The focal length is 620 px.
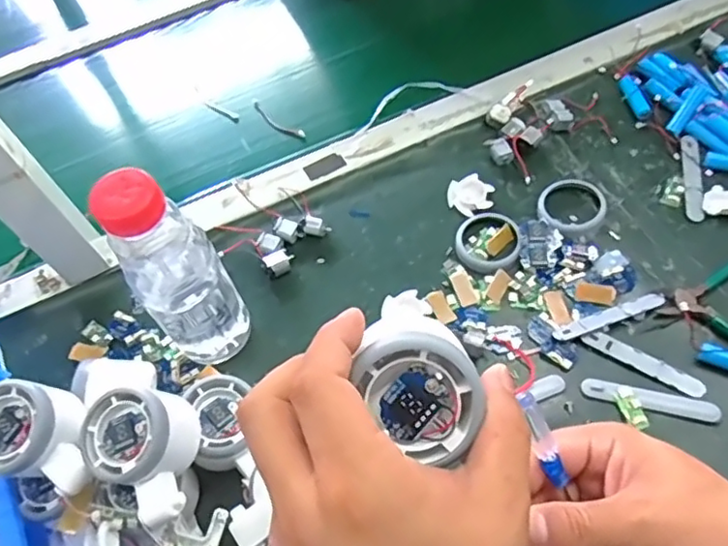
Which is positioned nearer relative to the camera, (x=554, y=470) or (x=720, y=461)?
(x=554, y=470)

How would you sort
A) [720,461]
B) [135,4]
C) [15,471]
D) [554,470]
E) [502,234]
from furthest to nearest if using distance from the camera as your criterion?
[135,4]
[502,234]
[720,461]
[15,471]
[554,470]

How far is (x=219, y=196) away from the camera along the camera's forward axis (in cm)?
60.1

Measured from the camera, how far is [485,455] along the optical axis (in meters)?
0.241

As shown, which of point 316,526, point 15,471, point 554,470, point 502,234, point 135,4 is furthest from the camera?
point 135,4

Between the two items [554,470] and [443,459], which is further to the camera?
[554,470]

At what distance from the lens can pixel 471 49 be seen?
890 millimetres

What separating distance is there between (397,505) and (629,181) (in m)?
0.459

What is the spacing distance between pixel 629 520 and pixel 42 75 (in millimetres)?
760

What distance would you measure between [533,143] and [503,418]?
15.88 inches

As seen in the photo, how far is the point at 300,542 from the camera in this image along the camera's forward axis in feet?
0.728

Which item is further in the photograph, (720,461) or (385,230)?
(385,230)

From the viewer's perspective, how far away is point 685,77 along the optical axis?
601 millimetres

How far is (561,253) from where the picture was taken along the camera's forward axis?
532 millimetres

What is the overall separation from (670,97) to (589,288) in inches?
9.28

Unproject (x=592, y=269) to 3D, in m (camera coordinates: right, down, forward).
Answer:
(0.193, -0.003, 0.522)

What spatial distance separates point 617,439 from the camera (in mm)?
315

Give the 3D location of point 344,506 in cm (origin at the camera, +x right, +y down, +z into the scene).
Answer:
(-0.7, 7.9, 20.9)

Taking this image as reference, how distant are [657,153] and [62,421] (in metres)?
0.547

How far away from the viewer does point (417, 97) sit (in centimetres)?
65.7

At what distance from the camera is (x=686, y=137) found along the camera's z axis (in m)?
0.582

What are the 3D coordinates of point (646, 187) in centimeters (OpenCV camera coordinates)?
(25.7, -7.8, 56.3)

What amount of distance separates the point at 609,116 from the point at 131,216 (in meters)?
0.471
